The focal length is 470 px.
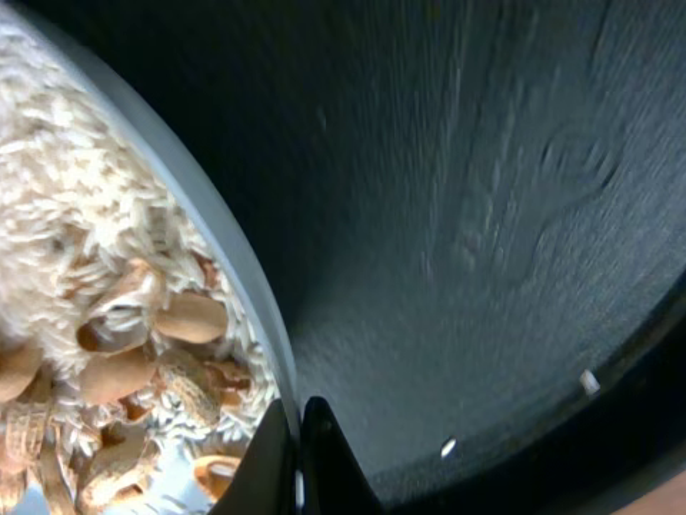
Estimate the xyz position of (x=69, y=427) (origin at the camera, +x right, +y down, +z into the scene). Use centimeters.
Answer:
(-7.7, 4.8, 12.4)

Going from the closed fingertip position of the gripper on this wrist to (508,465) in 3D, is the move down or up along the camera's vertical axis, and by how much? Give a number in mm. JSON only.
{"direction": "down", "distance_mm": 34}

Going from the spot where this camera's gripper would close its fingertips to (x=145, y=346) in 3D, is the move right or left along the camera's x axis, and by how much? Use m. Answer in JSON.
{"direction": "left", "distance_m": 0.042}

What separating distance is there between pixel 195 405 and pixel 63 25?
3.82 inches

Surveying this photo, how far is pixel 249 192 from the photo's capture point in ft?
0.39

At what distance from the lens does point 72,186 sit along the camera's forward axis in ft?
0.33

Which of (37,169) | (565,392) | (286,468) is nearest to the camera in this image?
(286,468)

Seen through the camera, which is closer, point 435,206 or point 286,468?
point 286,468

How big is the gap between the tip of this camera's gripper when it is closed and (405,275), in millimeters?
53

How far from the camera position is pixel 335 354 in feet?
0.46

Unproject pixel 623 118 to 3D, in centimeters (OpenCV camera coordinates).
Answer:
(6.4, -3.2, 11.1)

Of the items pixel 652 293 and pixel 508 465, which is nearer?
pixel 652 293

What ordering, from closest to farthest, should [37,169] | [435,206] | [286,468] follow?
[286,468] < [37,169] < [435,206]

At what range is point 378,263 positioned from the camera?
0.13 m

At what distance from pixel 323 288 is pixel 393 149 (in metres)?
0.04

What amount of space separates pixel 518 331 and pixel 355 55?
8.7 centimetres

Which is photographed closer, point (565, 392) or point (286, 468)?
point (286, 468)

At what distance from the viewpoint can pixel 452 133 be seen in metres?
0.11

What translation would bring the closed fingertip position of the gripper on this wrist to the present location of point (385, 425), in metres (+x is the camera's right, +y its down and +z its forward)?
(0.022, 0.021, 0.058)

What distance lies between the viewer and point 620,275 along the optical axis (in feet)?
0.42

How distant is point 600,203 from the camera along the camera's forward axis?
120 millimetres

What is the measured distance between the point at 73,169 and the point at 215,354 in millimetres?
54

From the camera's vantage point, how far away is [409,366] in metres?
0.14

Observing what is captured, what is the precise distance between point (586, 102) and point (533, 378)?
7.9 cm

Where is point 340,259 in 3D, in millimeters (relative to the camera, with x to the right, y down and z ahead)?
(-1, 1, 127)

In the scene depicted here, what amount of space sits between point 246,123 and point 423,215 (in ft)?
0.17

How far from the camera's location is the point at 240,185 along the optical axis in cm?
11.8
